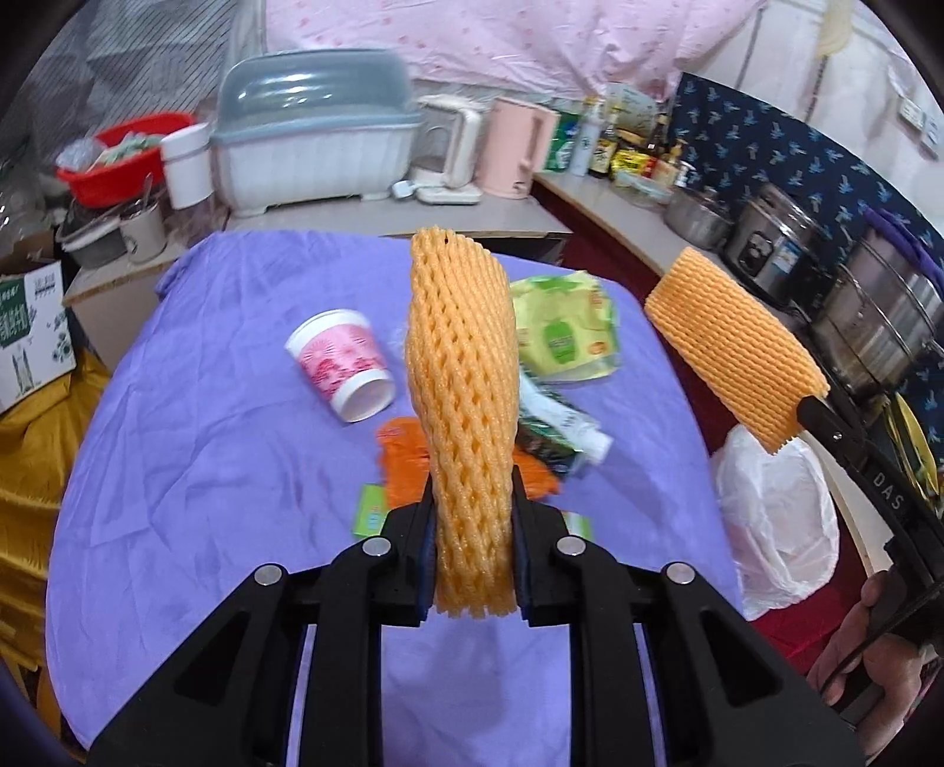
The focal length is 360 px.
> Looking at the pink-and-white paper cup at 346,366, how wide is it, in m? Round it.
0.06 m
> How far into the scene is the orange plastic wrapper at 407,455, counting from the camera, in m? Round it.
0.22 m
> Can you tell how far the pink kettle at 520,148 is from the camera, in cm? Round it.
69 cm
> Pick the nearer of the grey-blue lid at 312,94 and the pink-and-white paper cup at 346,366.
the pink-and-white paper cup
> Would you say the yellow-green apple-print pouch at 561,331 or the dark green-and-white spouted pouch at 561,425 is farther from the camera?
the yellow-green apple-print pouch
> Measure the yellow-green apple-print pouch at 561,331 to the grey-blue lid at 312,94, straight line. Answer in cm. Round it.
59 cm
